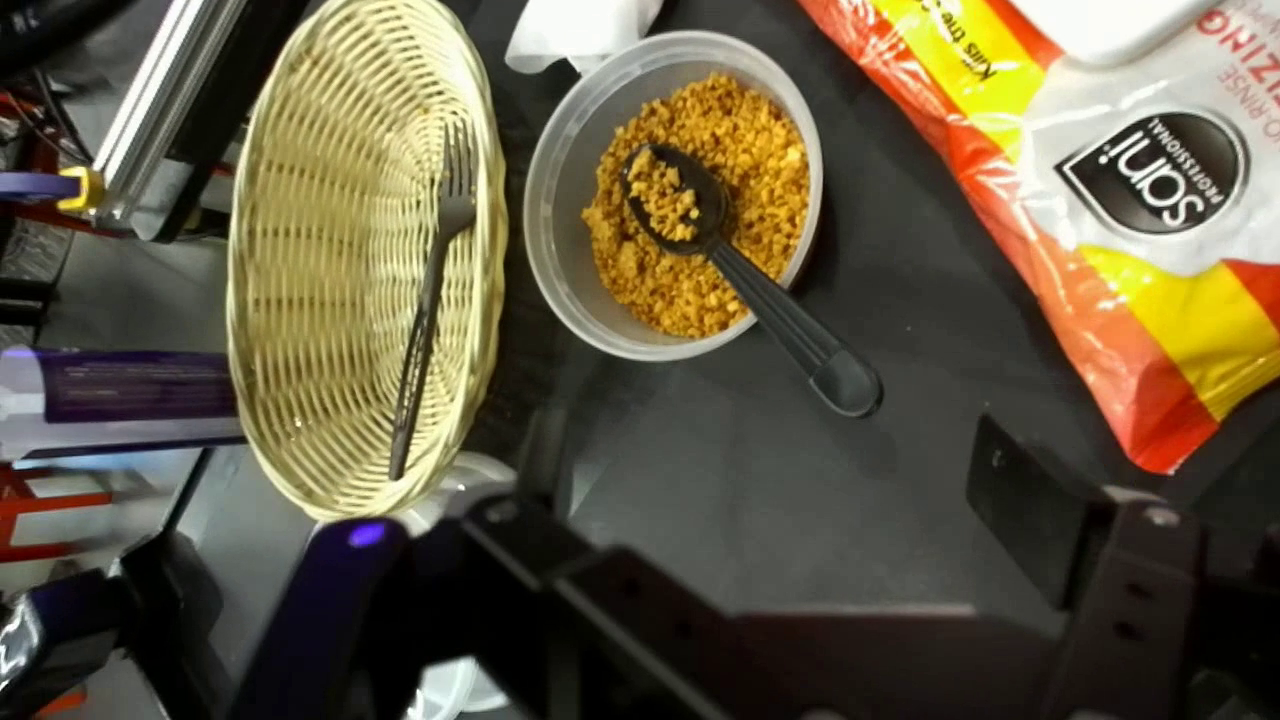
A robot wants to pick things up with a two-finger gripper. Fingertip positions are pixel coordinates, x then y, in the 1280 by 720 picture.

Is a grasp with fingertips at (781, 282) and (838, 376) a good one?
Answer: No

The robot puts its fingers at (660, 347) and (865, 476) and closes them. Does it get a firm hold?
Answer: No

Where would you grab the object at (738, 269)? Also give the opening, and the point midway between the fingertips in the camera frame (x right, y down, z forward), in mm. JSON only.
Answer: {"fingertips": [[753, 225], [870, 440]], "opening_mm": 88, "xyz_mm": [59, -11, 257]}

